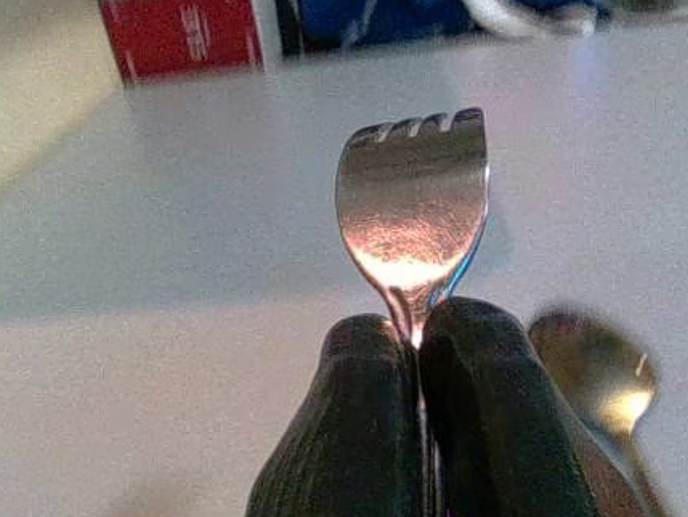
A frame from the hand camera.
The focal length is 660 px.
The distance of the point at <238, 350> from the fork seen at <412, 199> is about 16.0 centimeters.
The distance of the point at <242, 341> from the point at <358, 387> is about 20.3 centimeters.
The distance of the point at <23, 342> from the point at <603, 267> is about 25.6 centimeters.
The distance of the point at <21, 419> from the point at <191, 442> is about 7.3 centimeters.
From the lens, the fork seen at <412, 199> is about 12.4 centimeters away.
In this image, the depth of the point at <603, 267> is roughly 27.4 centimeters.
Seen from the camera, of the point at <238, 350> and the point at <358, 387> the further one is the point at <238, 350>.
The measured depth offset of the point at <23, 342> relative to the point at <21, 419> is 4.6 centimeters.
